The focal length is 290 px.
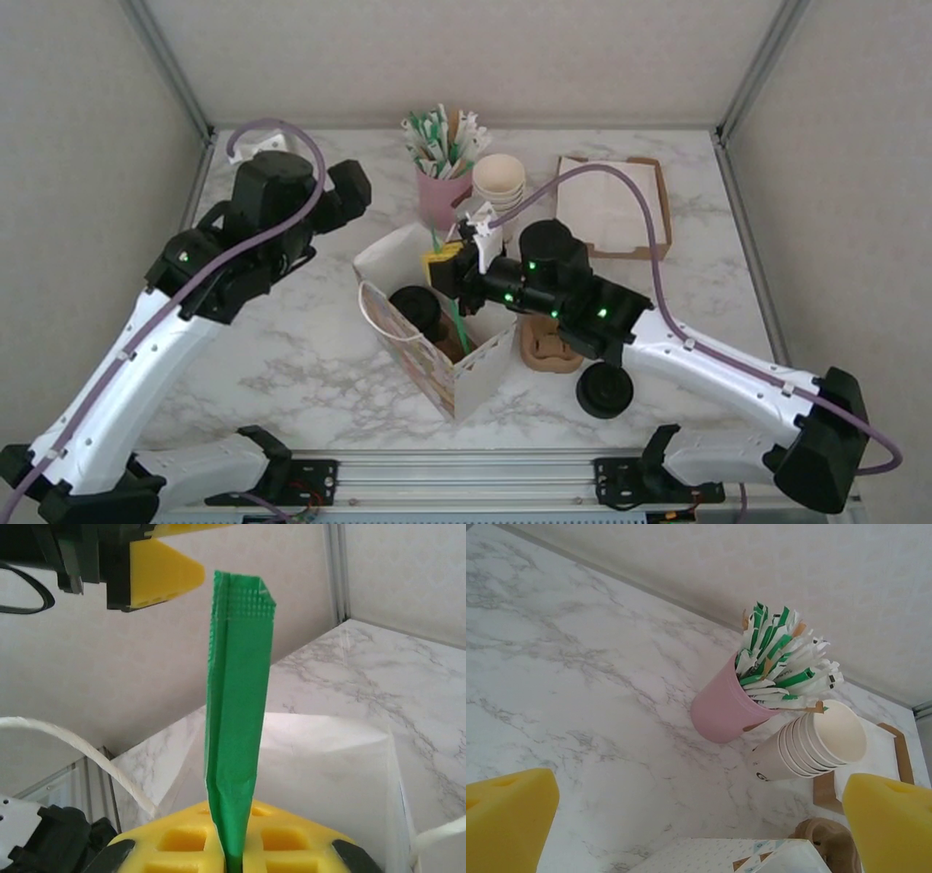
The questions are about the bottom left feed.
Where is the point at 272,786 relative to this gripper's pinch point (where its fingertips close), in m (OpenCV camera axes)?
(0.029, 0.031, 0.127)

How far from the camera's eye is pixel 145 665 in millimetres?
633

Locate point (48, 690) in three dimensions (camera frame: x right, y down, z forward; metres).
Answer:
(-0.364, -0.020, 0.564)

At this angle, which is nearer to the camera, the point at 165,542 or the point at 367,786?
the point at 367,786

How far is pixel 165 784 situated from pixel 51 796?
0.271 meters

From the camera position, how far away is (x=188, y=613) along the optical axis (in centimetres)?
62.5

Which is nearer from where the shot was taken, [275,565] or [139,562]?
[139,562]

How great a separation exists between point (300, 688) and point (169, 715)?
0.327 meters

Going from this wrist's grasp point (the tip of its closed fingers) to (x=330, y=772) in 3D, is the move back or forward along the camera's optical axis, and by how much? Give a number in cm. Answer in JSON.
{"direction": "forward", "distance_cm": 9.1}

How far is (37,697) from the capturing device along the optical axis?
0.558 metres

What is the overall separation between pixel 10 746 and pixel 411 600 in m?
0.902

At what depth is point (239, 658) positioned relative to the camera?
55 mm

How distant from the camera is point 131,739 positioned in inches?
27.56

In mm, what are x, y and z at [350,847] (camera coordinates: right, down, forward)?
(25, 31, 61)

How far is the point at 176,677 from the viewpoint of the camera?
680 mm

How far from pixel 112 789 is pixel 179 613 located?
1.271 feet

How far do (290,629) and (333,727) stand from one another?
655 mm

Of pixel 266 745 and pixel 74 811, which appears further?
pixel 74 811

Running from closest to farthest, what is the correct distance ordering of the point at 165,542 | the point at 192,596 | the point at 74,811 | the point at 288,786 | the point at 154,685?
the point at 288,786, the point at 74,811, the point at 165,542, the point at 192,596, the point at 154,685

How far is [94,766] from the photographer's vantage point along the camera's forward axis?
63.0 cm

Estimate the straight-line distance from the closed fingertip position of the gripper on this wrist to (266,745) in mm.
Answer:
101

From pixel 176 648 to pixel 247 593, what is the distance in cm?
61.7

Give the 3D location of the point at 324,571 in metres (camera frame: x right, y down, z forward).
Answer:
(0.240, -0.339, 0.745)

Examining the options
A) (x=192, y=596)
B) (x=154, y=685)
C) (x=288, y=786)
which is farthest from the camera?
(x=154, y=685)

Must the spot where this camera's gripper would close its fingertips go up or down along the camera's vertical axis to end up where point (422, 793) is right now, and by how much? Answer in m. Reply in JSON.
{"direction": "down", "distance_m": 0.086}

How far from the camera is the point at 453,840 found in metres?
0.324

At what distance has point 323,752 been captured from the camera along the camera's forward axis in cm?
17.4
